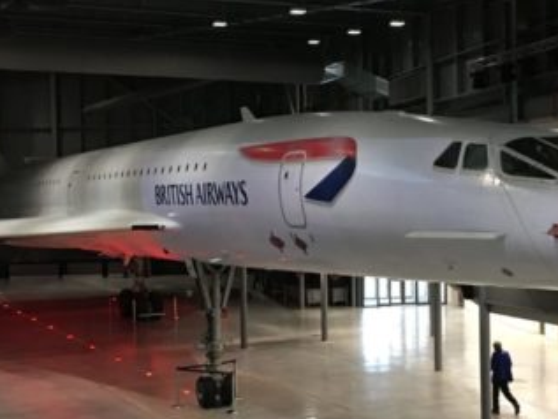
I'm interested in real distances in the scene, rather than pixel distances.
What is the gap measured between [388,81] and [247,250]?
40.4ft

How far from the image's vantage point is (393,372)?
16898mm

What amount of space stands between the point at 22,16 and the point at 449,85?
35.7 ft

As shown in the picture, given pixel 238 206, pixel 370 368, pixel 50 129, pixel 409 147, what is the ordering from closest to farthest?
pixel 409 147 → pixel 238 206 → pixel 370 368 → pixel 50 129

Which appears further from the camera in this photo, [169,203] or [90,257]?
[90,257]

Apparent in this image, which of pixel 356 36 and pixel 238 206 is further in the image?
pixel 356 36

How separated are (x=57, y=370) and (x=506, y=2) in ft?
38.7

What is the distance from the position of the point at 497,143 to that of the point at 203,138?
599 cm

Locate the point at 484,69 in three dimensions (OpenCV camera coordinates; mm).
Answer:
(4077, -2768, 18061)

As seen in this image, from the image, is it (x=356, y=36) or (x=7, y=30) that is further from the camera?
(x=356, y=36)

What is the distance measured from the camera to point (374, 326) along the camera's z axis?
2304 cm

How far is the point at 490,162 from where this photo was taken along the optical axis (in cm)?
887

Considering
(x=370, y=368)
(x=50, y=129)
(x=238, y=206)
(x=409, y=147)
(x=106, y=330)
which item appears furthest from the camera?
(x=50, y=129)

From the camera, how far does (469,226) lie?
8.85 m

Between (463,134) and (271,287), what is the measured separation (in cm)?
2153

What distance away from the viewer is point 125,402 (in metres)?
14.3

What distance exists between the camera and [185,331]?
21926 mm

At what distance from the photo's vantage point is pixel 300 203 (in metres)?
11.0

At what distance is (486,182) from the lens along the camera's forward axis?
28.9 feet

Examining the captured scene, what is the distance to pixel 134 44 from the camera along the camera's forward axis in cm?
2436

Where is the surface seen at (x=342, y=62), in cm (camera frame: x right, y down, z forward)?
(176, -408, 2540)

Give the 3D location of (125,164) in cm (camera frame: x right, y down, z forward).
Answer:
(-276, -81, 1657)

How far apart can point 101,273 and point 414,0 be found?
22.1 metres
